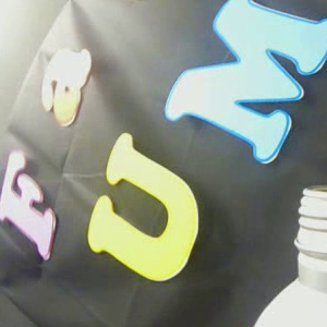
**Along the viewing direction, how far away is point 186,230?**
29 in

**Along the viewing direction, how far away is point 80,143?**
38 in

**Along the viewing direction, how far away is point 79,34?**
41 in

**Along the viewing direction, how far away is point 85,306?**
36 in

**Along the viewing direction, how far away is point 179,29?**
32 in

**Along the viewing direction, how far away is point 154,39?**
33 in

